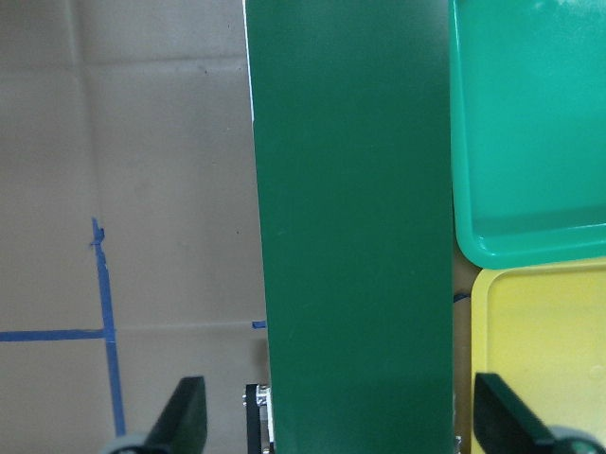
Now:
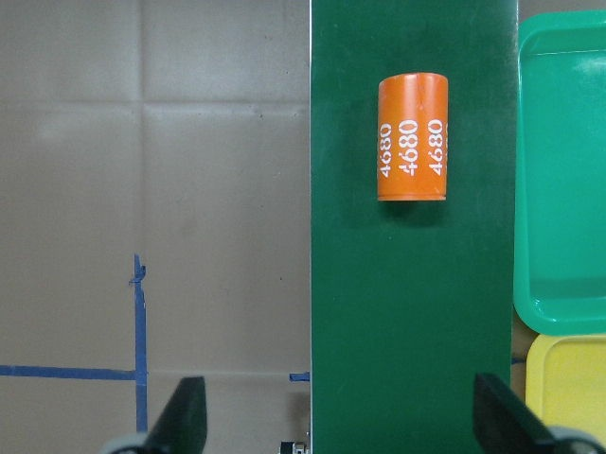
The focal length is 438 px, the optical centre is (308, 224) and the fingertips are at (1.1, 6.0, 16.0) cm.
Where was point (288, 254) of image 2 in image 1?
[243, 209]
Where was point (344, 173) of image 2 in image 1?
[287, 127]
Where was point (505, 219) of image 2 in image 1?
[442, 166]
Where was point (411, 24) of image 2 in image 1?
out of view
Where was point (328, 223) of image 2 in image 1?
[274, 177]
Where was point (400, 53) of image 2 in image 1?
[334, 6]
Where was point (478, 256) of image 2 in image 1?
[417, 200]
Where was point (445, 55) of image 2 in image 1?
[374, 5]
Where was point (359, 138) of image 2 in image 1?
[300, 92]
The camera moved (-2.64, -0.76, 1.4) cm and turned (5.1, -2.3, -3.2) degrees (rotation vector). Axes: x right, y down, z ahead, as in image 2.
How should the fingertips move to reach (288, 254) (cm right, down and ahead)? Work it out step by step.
Match in image 1: (243, 209)
Lens distortion: small
Corrected for the turn = (243, 209) rotated by (-5.1, 2.3, 3.2) degrees = (261, 245)
Parallax in x = 261 − 288 = -27 px
Pixels from centre = 261 − 308 = -47 px
Depth = (focal length × move right − pixels from centre × move ahead) ÷ parallax = (438 × (-2.64) − (-47) × 1.4) ÷ (-27) = (-1156.32 − (-65.8)) ÷ (-27) = -1090.52 ÷ (-27) = 40.4 cm
Right of the camera = (x − centre x) × depth ÷ focal length = (288 − 308) × 40.4 ÷ 438 = -1.8 cm
Down from the camera = (y − centre y) × depth ÷ focal length = (254 − 224) × 40.4 ÷ 438 = 2.8 cm
From the fingertips = (right, down, depth) − fingertips = (-1.8, 2.8, 40.4) − (1.1, 6.0, 16.0) = (-2.9, -3.2, 24.4) cm
Is that point where the fingertips would close? no
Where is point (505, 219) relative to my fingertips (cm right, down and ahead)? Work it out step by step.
Match in image 1: (442, 166)
Lens distortion: small
Corrected for the turn = (442, 166) rotated by (-5.1, 2.3, 3.2) degrees = (462, 213)
Parallax in x = 462 − 505 = -43 px
Pixels from centre = 462 − 308 = 154 px
Depth = (focal length × move right − pixels from centre × move ahead) ÷ parallax = (438 × (-2.64) − 154 × 1.4) ÷ (-43) = (-1156.32 − 215.6) ÷ (-43) = -1371.92 ÷ (-43) = 31.9 cm
Right of the camera = (x − centre x) × depth ÷ focal length = (505 − 308) × 31.9 ÷ 438 = 14.3 cm
Down from the camera = (y − centre y) × depth ÷ focal length = (219 − 224) × 31.9 ÷ 438 = -0.4 cm
From the fingertips = (right, down, depth) − fingertips = (14.3, -0.4, 31.9) − (1.1, 6.0, 16.0) = (13.2, -6.4, 15.9) cm
Is that point where the fingertips would close? no
